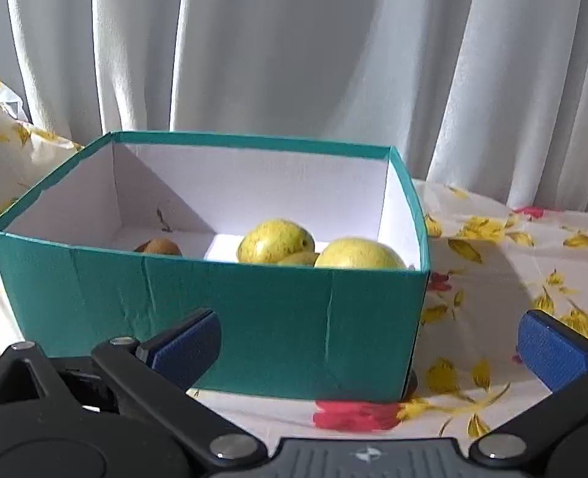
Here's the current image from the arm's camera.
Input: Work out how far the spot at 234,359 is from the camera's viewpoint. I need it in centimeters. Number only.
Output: 27.5
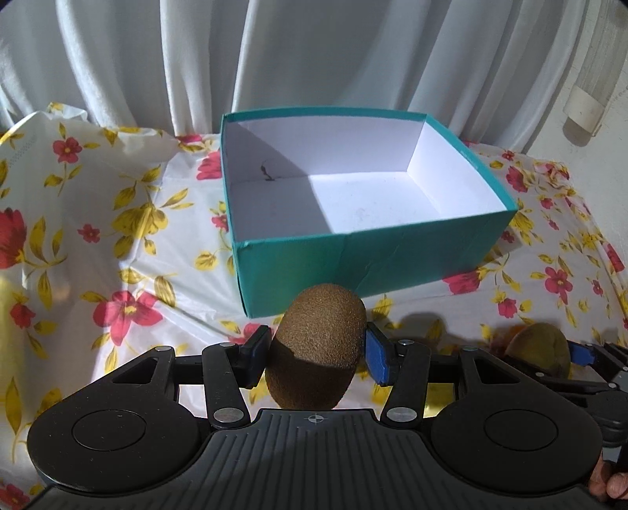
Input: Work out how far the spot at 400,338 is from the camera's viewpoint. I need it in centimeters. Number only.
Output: 27.2
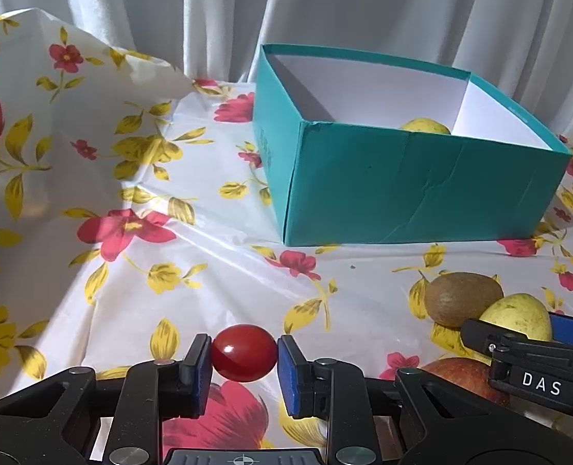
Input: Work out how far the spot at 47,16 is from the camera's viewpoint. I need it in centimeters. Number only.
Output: 31.7
